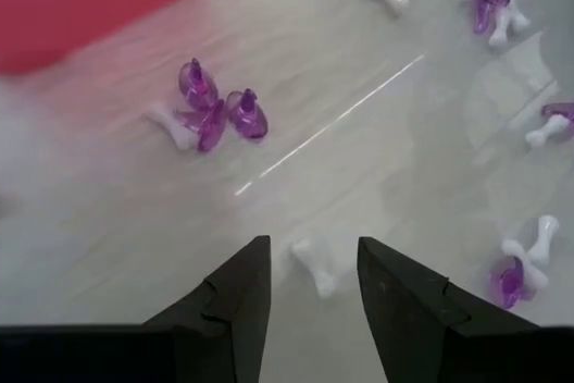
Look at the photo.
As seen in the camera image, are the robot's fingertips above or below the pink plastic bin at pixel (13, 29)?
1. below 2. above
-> 1. below
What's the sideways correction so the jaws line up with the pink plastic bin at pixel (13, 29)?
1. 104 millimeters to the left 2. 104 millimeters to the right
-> 1. 104 millimeters to the left
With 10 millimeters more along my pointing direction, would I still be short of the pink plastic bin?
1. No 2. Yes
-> 2. Yes
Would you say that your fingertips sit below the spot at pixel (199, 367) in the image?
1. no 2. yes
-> 1. no
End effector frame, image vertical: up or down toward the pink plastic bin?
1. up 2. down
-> 1. up
